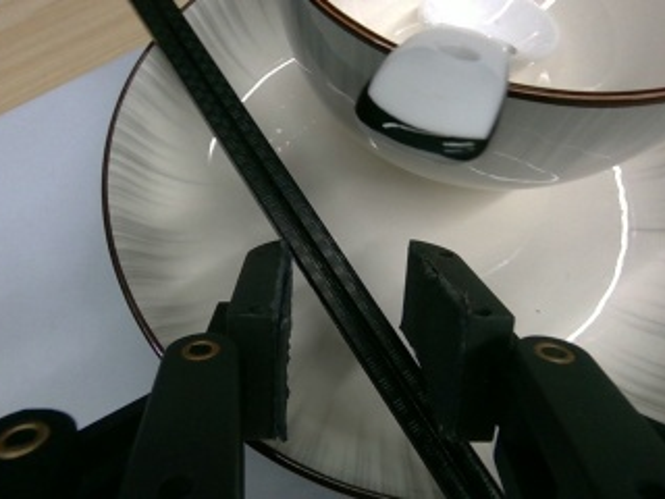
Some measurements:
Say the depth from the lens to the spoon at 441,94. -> approx. 5.8 cm
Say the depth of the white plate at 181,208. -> approx. 13.5 cm
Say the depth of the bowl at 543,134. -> approx. 8.5 cm
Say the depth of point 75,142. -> approx. 16.0 cm
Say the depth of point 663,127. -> approx. 8.9 cm
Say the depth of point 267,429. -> approx. 7.0 cm
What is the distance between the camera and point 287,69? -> approx. 16.0 cm
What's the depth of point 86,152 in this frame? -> approx. 15.8 cm
